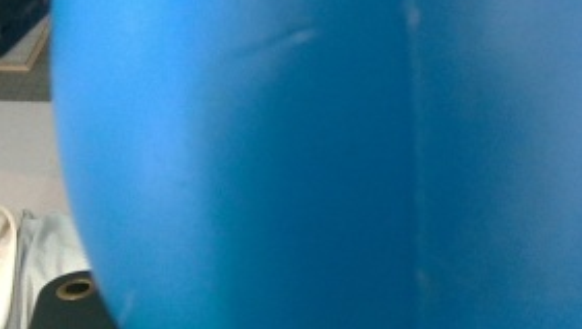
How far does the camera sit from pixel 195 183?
2.12 inches

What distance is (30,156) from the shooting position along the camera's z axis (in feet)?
3.80

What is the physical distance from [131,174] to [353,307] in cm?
3.3

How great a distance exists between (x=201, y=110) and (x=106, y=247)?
0.092 feet

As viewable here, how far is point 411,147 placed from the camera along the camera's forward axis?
5.2 cm

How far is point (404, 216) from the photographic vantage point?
53 mm

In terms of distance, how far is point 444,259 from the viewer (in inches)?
2.15

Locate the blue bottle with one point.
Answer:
[367,172]

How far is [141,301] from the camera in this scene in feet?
0.21

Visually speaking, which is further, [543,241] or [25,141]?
[25,141]

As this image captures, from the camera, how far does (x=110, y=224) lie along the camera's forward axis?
0.205ft

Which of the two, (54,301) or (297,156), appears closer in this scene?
(297,156)

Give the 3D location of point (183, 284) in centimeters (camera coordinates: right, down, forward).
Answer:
(-1.4, 1.6, 5.8)

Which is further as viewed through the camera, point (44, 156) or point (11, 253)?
point (44, 156)

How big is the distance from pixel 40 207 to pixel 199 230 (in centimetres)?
119.0

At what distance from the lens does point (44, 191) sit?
3.597 ft

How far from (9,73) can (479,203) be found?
1591mm

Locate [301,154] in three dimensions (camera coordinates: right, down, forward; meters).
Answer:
(0.001, -0.001, 0.051)
